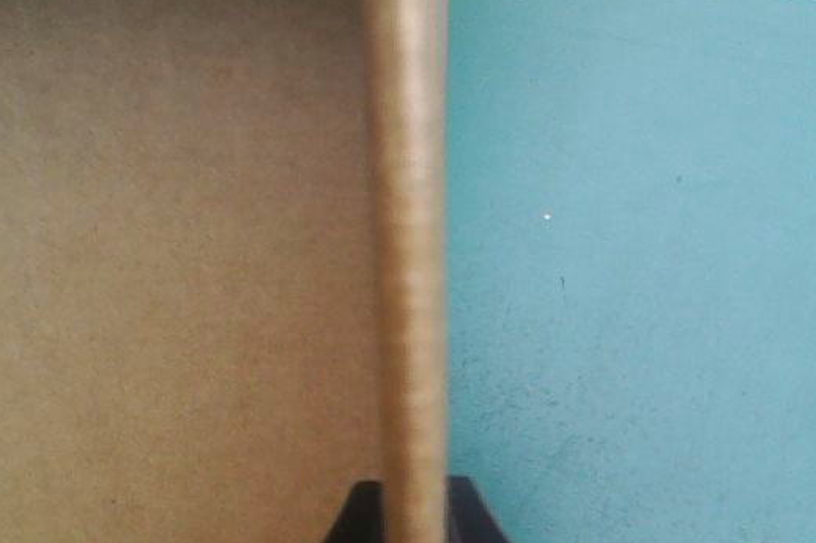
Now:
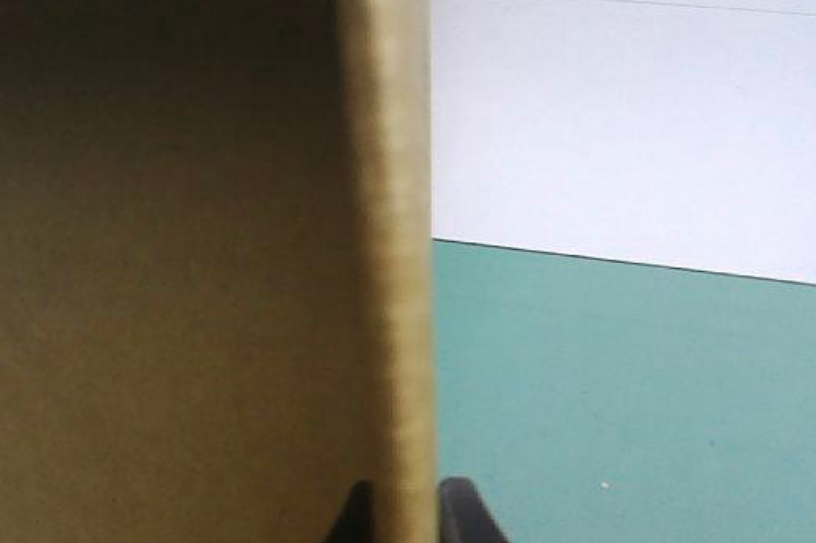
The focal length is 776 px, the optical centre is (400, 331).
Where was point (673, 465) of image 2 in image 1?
[629, 203]
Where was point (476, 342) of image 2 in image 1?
[444, 62]
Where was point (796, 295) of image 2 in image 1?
out of view
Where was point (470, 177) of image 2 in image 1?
out of view
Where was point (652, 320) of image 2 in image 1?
[652, 41]
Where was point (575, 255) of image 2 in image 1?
out of view
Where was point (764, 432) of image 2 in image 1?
[745, 172]
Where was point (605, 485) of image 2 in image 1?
[548, 220]
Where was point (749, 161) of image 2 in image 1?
out of view
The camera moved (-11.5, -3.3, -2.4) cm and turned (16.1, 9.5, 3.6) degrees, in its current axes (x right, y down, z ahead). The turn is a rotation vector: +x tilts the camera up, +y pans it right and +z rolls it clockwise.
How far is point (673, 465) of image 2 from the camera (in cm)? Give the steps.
In image 1: (629, 203)
Lens distortion: small
Corrected for the turn = (629, 203) rotated by (-16.1, -9.5, -3.6) degrees = (491, 414)
Shift in x = 491 - 673 = -182 px
Pixels from centre = 491 - 400 = 91 px
Depth = (focal length · move right - pixels from centre · move ahead) / shift = (776 · (-11.5) - 91 · (-2.4)) / (-182) = (-8924 - (-218.4)) / (-182) = -8705.6 / (-182) = 47.8 cm
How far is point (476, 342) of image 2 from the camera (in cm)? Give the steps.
In image 1: (444, 62)
Lens distortion: small
Corrected for the turn = (444, 62) rotated by (-16.1, -9.5, -3.6) degrees = (306, 291)
Shift in x = 306 - 476 = -170 px
Pixels from centre = 306 - 400 = -94 px
Depth = (focal length · move right - pixels from centre · move ahead) / shift = (776 · (-11.5) - (-94) · (-2.4)) / (-170) = (-8924 - 225.6) / (-170) = -9149.6 / (-170) = 53.8 cm
